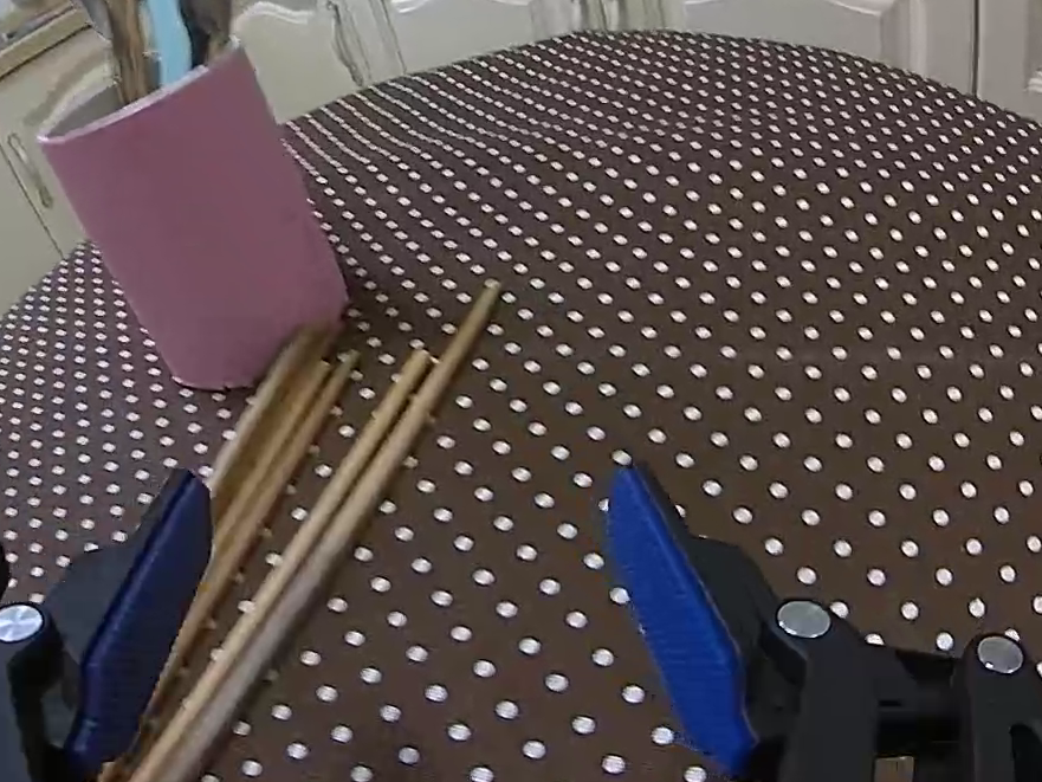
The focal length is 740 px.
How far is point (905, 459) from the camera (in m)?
0.161
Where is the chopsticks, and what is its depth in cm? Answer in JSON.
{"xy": [325, 515], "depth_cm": 20.6}
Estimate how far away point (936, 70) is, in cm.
53.0
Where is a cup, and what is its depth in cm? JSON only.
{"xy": [200, 224], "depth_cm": 23.3}
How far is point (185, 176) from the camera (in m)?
0.224
